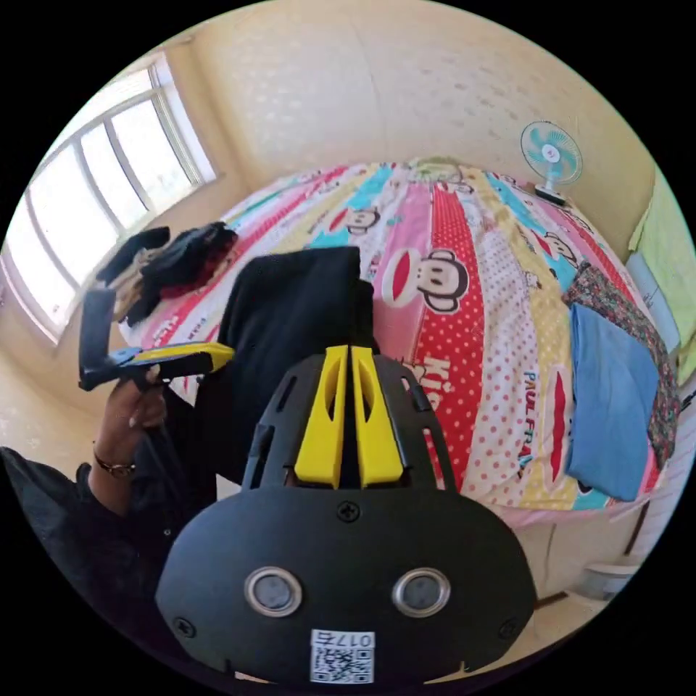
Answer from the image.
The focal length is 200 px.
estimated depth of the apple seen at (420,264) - not in frame
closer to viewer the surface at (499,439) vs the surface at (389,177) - the surface at (499,439)
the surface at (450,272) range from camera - 349 millimetres
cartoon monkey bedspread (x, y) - (463,291)
